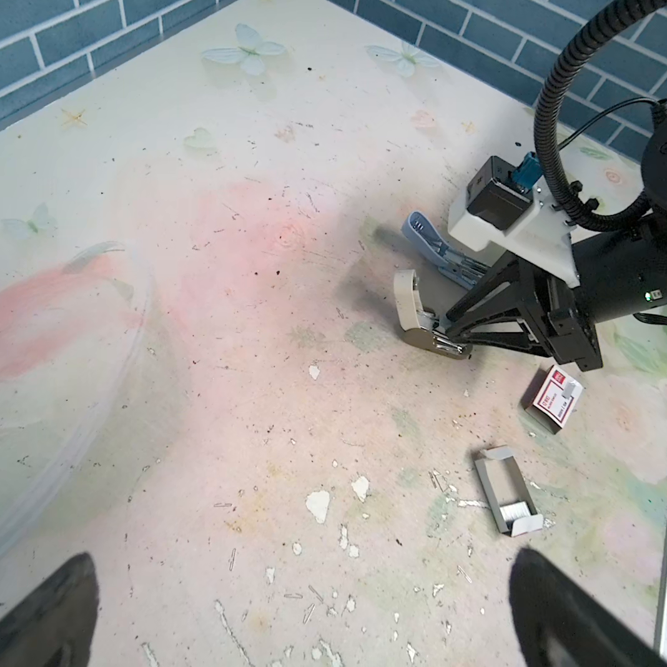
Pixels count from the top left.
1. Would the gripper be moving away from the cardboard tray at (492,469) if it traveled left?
Yep
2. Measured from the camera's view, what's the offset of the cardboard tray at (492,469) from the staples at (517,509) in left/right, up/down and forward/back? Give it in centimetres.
1.0 cm left, then 2.2 cm up, then 2.0 cm forward
